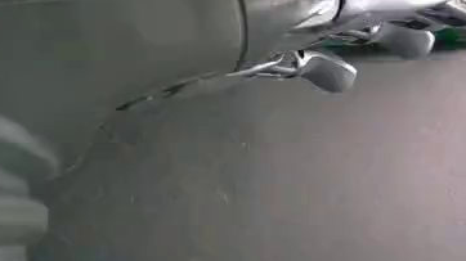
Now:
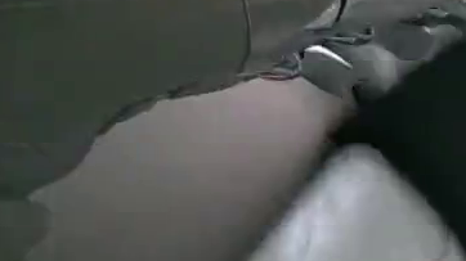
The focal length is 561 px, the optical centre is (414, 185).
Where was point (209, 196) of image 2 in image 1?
out of view
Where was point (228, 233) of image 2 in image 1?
out of view
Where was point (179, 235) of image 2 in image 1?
out of view
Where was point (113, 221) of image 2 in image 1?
out of view
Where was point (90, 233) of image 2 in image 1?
out of view
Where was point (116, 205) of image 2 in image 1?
out of view
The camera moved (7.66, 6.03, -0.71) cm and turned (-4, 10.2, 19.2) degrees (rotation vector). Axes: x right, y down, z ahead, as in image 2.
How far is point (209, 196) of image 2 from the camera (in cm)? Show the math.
Match in image 1: out of view, so can't triangulate
Depth ≈ 24.3 cm
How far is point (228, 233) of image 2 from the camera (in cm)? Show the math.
Match in image 1: out of view, so can't triangulate
Depth ≈ 24.3 cm
